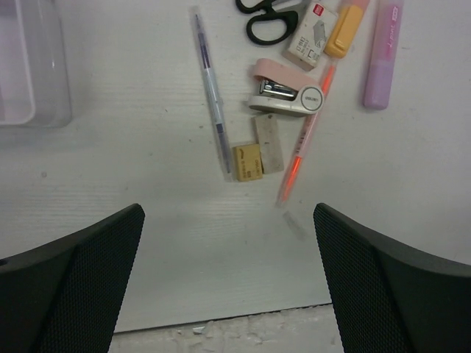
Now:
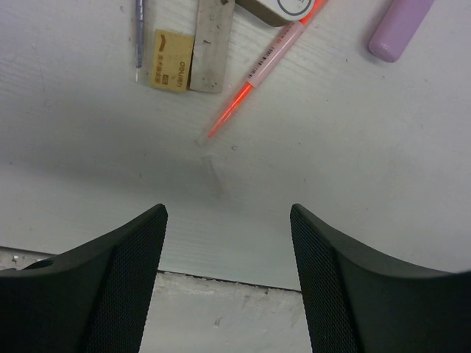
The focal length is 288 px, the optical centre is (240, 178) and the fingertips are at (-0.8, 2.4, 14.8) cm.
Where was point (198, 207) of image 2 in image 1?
[290, 251]
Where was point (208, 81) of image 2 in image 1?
[274, 165]
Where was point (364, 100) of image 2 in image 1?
[375, 137]
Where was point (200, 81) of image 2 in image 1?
[269, 167]
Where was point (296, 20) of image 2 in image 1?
[317, 112]
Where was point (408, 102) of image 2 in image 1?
[405, 127]
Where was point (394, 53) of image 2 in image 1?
[383, 104]
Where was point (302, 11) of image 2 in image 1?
[319, 106]
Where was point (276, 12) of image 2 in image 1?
[304, 112]
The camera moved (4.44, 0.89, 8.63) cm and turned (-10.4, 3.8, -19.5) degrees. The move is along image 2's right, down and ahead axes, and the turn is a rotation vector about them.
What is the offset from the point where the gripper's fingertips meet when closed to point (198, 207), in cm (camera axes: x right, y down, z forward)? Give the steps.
In image 1: (290, 251)
Lens distortion: small
With the camera's turn undone = (290, 251) rotated by (10.4, -3.8, 19.5) degrees = (252, 207)
Shift in x = 252 - 198 = 54 px
Pixels from centre = 252 - 240 = 12 px
Depth = (focal length · move right - pixels from centre · move ahead) / shift = (288 · 4.44 - 12 · 8.63) / 54 = (1278.72 - 103.56) / 54 = 1175.16 / 54 = 21.8 cm
Right of the camera = (x - centre x) · depth / focal length = (198 - 240) · 21.8 / 288 = -3.2 cm
Down from the camera = (y - centre y) · depth / focal length = (207 - 178) · 21.8 / 288 = 2.2 cm
Offset = (right, down, depth) - fingertips = (-3.2, 2.2, 21.8) - (-0.8, 2.4, 14.8) = (-2.4, -0.2, 7.0) cm
If I closed now, would that point be between the fingertips? no
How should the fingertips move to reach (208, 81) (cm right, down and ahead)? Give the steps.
In image 1: (274, 165)
Lens distortion: small
With the camera's turn undone = (274, 165) rotated by (10.4, -3.8, 19.5) degrees = (267, 122)
Shift in x = 267 - 208 = 59 px
Pixels from centre = 267 - 240 = 27 px
Depth = (focal length · move right - pixels from centre · move ahead) / shift = (288 · 4.44 - 27 · 8.63) / 59 = (1278.72 - 233.01) / 59 = 1045.71 / 59 = 17.7 cm
Right of the camera = (x - centre x) · depth / focal length = (208 - 240) · 17.7 / 288 = -2.0 cm
Down from the camera = (y - centre y) · depth / focal length = (81 - 178) · 17.7 / 288 = -6.0 cm
Offset = (right, down, depth) - fingertips = (-2.0, -6.0, 17.7) - (-0.8, 2.4, 14.8) = (-1.2, -8.4, 2.9) cm
If I closed now, would that point be between the fingertips? no
